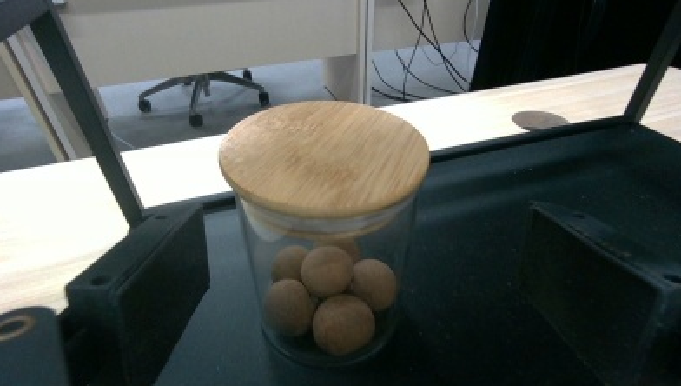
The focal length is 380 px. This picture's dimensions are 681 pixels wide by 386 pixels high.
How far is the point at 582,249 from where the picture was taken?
7.7 centimetres

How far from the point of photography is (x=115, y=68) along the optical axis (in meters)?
1.294

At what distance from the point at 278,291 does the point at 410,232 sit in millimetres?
51

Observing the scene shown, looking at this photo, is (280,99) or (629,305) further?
(280,99)

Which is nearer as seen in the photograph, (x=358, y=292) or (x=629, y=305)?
(x=629, y=305)

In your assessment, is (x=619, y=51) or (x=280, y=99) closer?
(x=619, y=51)

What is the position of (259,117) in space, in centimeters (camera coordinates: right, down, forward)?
(-3.0, -2.8, 13.9)

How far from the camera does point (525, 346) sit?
161mm

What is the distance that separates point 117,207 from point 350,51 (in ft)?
4.603

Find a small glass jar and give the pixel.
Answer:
[327, 237]

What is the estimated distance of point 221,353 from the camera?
0.517 feet

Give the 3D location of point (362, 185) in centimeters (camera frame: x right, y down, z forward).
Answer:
(0.6, -0.2, 10.7)

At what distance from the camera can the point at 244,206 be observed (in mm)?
116

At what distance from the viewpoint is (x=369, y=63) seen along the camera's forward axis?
61.44 inches

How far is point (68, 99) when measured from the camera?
0.569ft

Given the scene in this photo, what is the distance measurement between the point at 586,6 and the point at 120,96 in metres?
2.177

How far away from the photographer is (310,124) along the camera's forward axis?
0.135m

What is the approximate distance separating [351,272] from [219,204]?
0.455 ft
